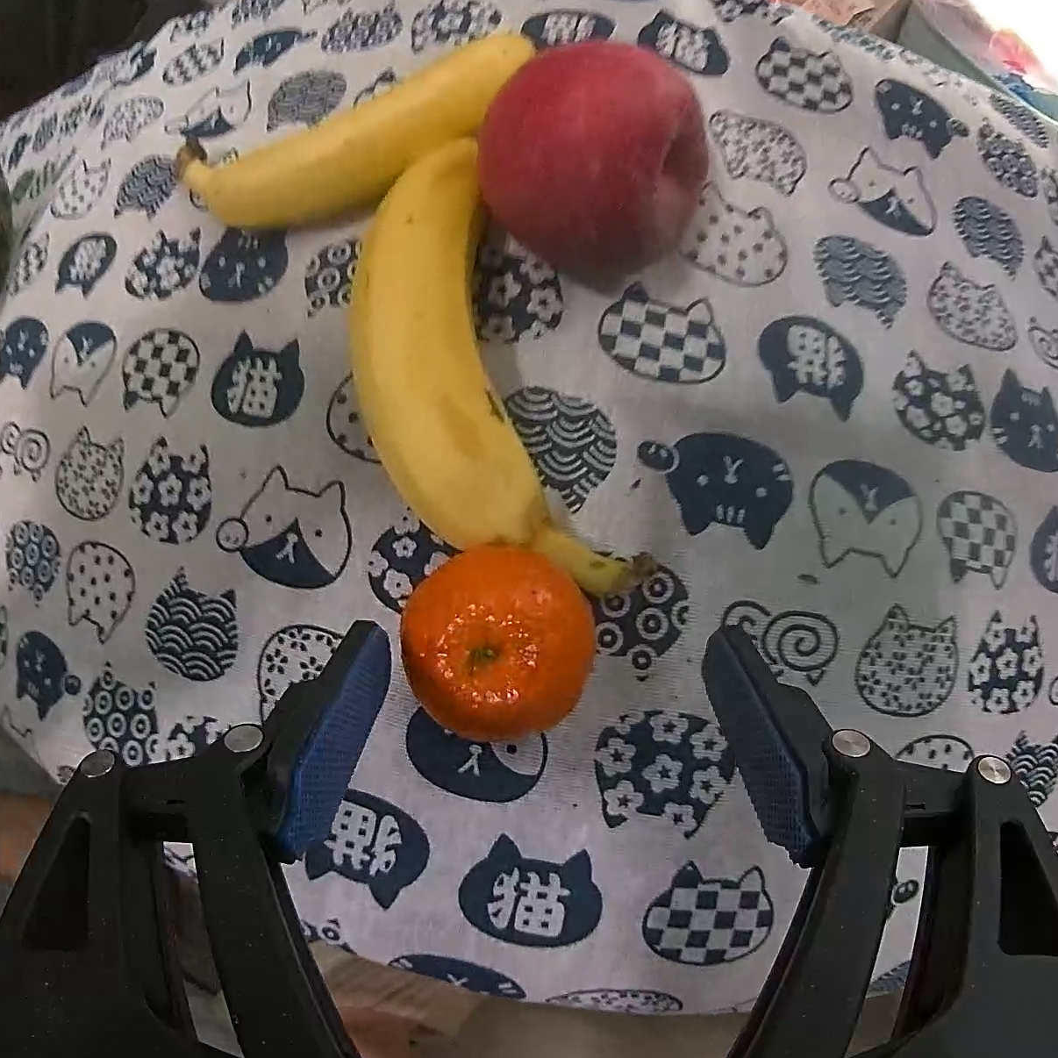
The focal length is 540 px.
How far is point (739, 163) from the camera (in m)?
0.17
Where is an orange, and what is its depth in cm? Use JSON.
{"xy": [498, 640], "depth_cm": 11.0}
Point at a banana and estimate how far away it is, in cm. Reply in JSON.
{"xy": [428, 368], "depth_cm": 13.2}
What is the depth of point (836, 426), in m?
0.15
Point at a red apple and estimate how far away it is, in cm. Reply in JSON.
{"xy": [595, 167], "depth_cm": 11.2}
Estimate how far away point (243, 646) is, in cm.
14.8
